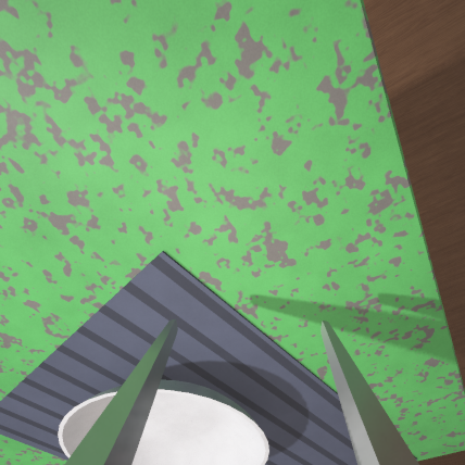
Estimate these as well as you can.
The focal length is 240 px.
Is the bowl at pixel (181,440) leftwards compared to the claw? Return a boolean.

true

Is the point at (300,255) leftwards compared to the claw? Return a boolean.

false

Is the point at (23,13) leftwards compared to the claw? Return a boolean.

true

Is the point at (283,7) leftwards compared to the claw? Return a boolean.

false

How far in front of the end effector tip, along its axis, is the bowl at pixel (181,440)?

1.3 in

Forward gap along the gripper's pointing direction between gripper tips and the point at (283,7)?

1.1 in

